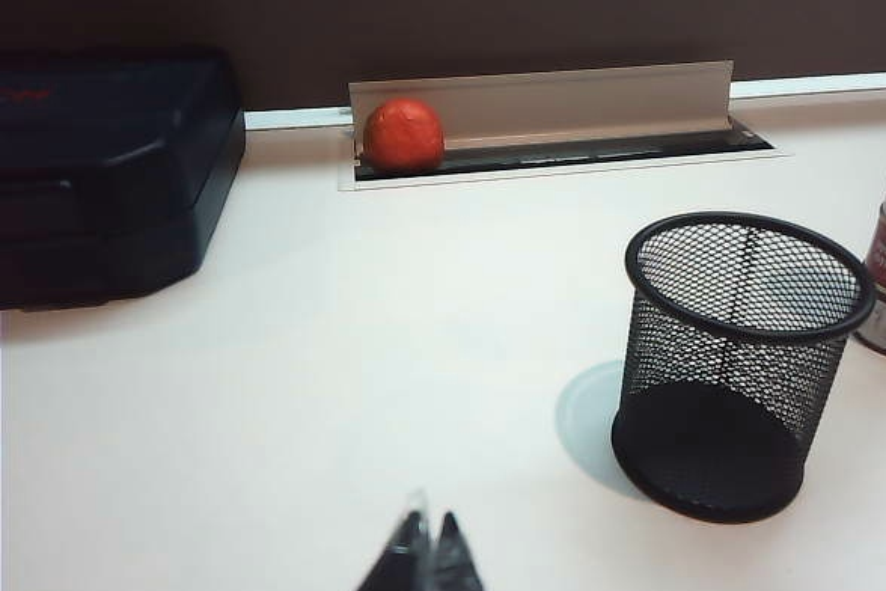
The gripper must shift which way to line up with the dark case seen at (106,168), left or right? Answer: left
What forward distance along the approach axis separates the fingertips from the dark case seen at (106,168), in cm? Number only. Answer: 29.3
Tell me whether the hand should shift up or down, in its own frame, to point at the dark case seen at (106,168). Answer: down
